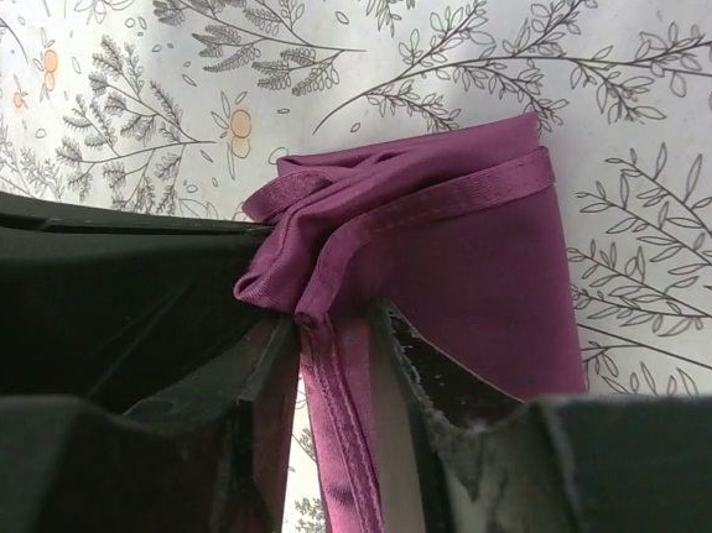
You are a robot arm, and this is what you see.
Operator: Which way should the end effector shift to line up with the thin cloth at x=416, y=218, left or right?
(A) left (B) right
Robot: (B) right
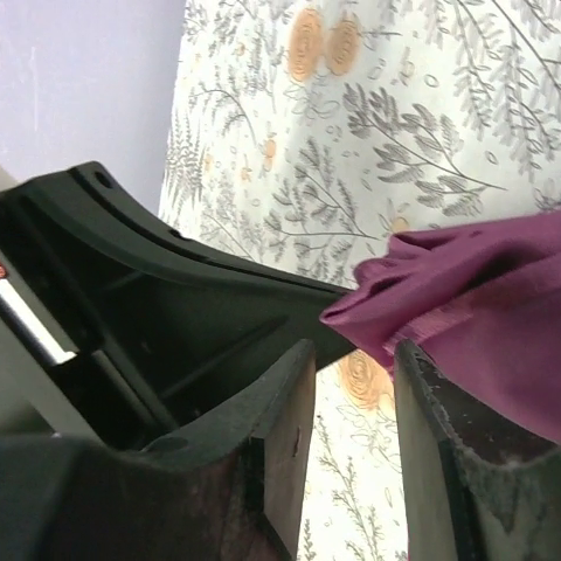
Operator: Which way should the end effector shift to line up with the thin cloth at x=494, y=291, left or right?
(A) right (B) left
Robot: (A) right
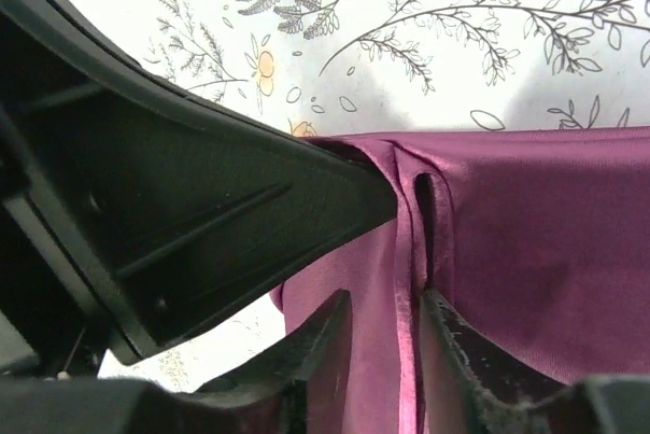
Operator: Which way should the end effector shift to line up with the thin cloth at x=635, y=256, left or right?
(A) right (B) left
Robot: (A) right
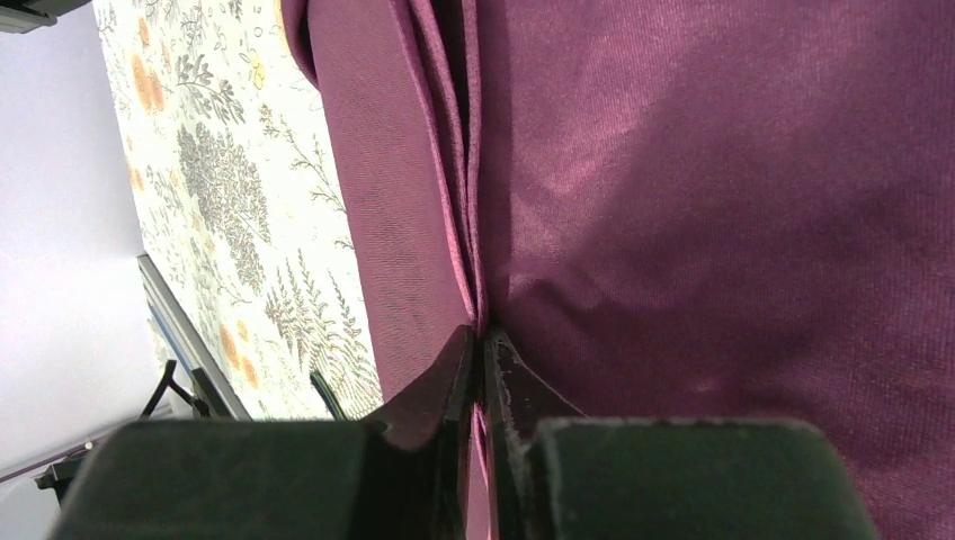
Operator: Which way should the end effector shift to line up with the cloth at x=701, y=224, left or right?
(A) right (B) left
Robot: (A) right
